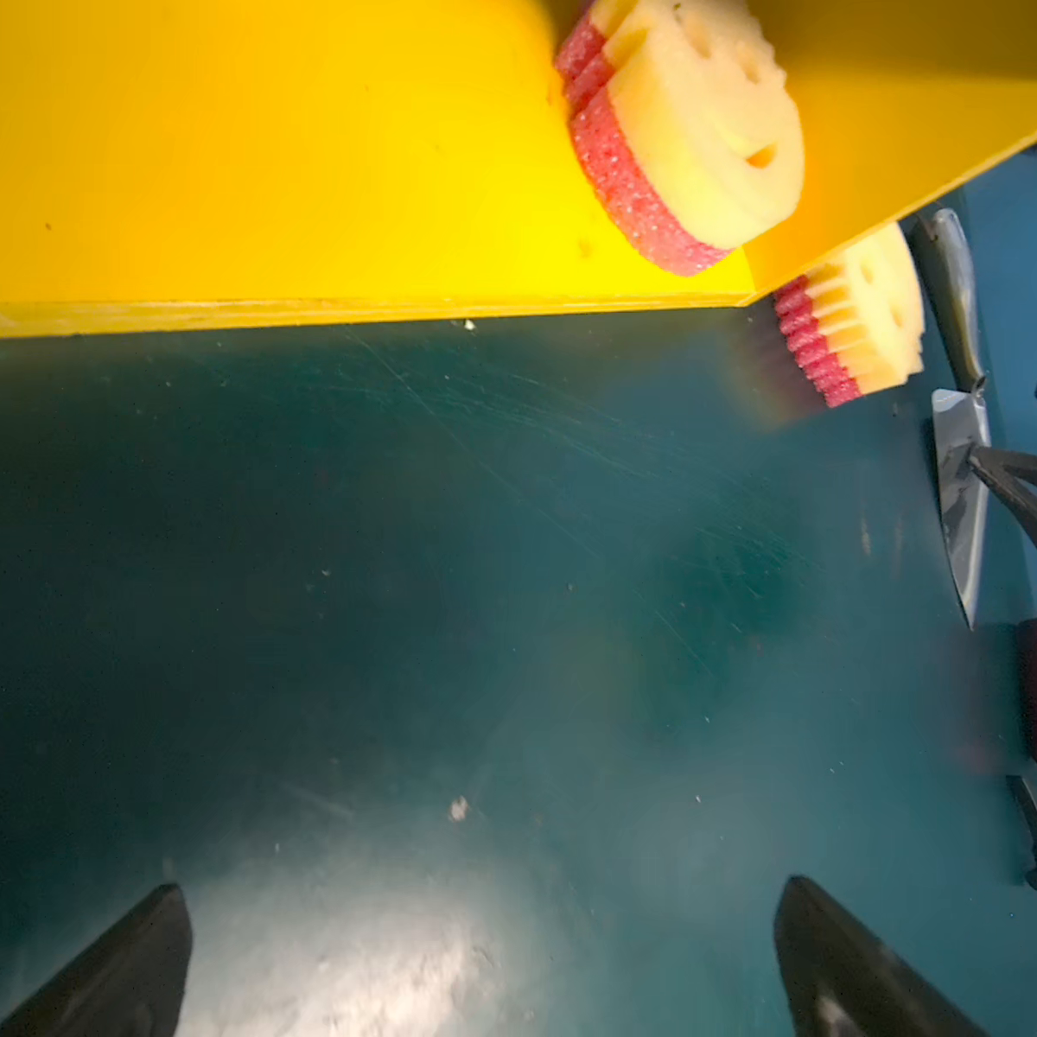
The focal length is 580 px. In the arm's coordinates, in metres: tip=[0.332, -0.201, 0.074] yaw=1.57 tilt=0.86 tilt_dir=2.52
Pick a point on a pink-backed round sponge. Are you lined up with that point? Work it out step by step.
Pink-backed round sponge: at (629, 200)
Spot straight below the gripper: (332, 834)
Gap right in the picture ≈ 0.091 m
Gap up in the picture ≈ 0.197 m
Picture right, in the arm's axes = (cos(yaw), sin(yaw)) = (cos(1.57), sin(1.57)) = (0.001, 1.000)
Picture up, in the arm's axes = (-sin(yaw), cos(yaw)) = (-1.000, 0.001)
Move = gap right × picture right + gap up × picture up = 0.091 × (0.001, 1.000) + 0.197 × (-1.000, 0.001) = (-0.197, 0.091) m
New position = tip + move = (0.332, -0.201) + (-0.197, 0.091) = (0.135, -0.110) m
Length of the move = √((-0.197)² + 0.091²) = 0.217 m
Lined up (within 0.02 m)? 0.217 ≥ 0.02, so no
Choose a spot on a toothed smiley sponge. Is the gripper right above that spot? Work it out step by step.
Toothed smiley sponge: at (687, 117)
Spot straight below the gripper: (332, 834)
Gap right in the picture ≈ 0.088 m
Gap up in the picture ≈ 0.203 m
Picture right, in the arm's axes = (cos(yaw), sin(yaw)) = (cos(1.57), sin(1.57)) = (0.001, 1.000)
Picture up, in the arm's axes = (-sin(yaw), cos(yaw)) = (-1.000, 0.001)
Move = gap right × picture right + gap up × picture up = 0.088 × (0.001, 1.000) + 0.203 × (-1.000, 0.001) = (-0.203, 0.088) m
New position = tip + move = (0.332, -0.201) + (-0.203, 0.088) = (0.129, -0.113) m
Length of the move = √((-0.203)² + 0.088²) = 0.221 m
Lined up (within 0.02 m)? 0.221 ≥ 0.02, so no
